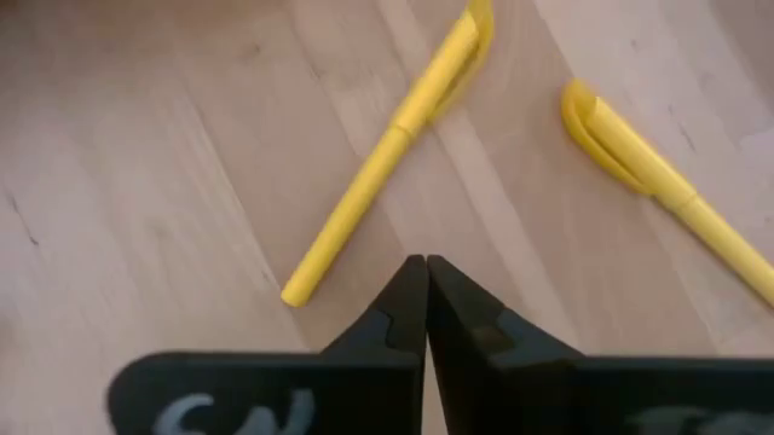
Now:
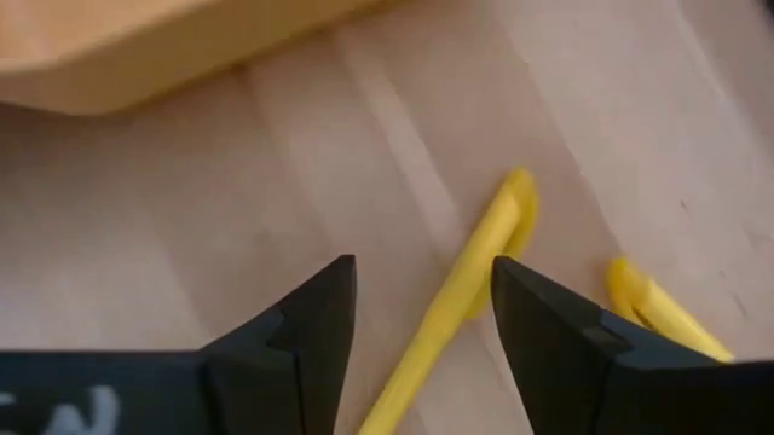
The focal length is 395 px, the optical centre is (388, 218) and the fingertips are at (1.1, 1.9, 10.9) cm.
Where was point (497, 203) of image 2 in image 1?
[458, 22]
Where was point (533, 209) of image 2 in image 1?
[490, 28]
